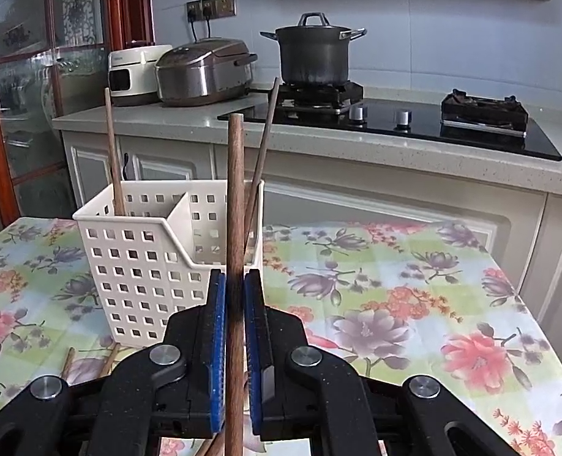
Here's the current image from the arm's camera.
Pixel (251, 77) appears at a camera distance of 127.1 centimeters.
Pixel (523, 309) appears at a camera distance of 37.7 centimeters.
Pixel (538, 329) appears at a camera distance of 34.4 centimeters.
Pixel (136, 72) appears at a camera distance of 121.1 centimeters.
